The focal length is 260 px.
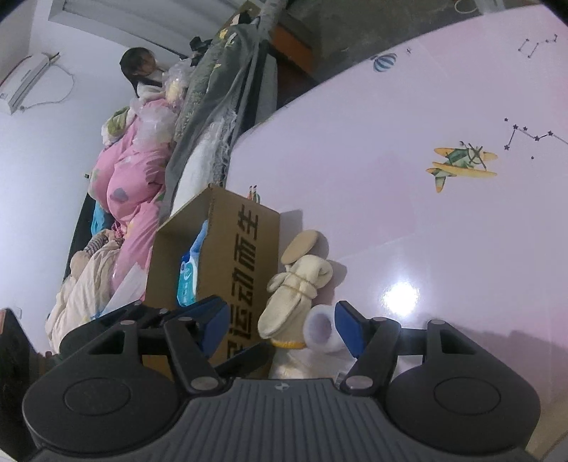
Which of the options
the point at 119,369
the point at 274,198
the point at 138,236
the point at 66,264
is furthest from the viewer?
the point at 66,264

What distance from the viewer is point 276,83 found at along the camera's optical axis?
957mm

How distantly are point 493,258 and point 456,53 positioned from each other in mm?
237

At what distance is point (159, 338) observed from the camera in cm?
8.2

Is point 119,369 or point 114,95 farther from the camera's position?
point 114,95

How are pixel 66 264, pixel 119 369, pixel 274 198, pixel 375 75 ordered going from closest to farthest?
pixel 119 369, pixel 375 75, pixel 274 198, pixel 66 264

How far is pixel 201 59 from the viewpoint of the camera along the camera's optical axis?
779 millimetres

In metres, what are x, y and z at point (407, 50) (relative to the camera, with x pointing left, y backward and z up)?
(-0.162, -0.251, 0.251)

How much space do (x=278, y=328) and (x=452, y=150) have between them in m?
0.23

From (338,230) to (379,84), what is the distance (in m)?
0.20

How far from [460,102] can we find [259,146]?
1.151 feet

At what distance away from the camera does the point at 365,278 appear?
0.24m

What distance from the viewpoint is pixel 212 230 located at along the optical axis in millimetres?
269

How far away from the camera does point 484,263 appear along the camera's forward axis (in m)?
0.16

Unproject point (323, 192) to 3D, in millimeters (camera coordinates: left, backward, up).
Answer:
(-48, -308, 59)

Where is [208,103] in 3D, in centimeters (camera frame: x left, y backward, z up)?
(18.9, -58.9, 35.2)

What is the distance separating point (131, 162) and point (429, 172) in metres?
0.79

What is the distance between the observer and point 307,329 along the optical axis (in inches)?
9.45

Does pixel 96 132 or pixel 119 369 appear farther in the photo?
pixel 96 132

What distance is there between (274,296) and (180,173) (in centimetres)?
41.0

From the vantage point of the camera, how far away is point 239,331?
0.871 feet

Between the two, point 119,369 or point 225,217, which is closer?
point 119,369

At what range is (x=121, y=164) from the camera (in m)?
0.72
